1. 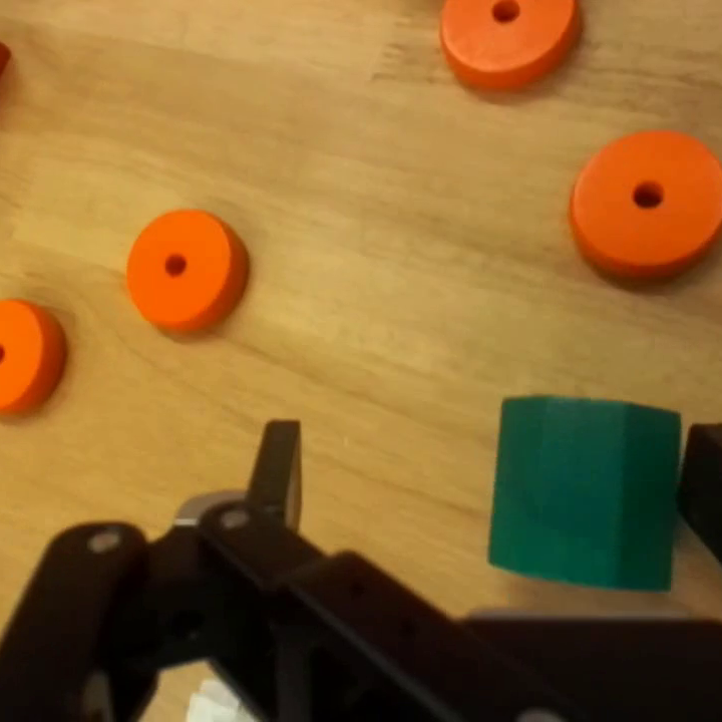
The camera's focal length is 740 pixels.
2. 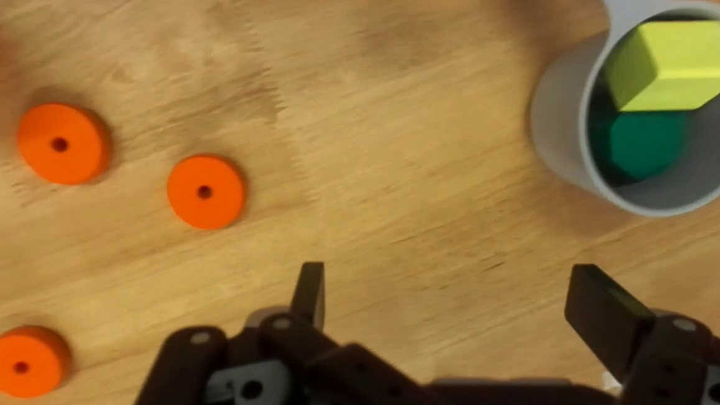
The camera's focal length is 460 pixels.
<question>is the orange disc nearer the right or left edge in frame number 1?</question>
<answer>right</answer>
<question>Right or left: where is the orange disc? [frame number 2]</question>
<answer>left</answer>
